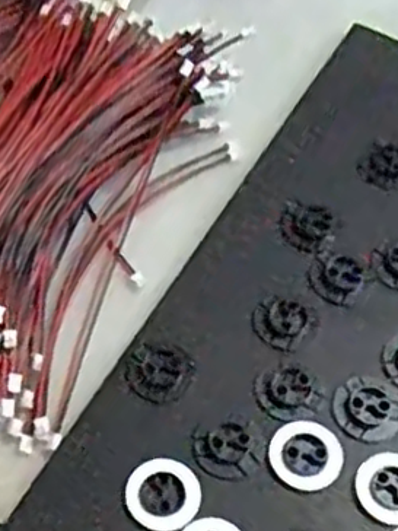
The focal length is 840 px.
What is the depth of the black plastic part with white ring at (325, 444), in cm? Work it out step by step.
Opposite edges: (267, 456), (344, 456)
Physical span: about 3.1 cm
Span in the image = 344 - 267 = 77 px
Distance from the camera = focal length * physical span / span in the image = 840 * 3.1 / 77 = 33.8 cm
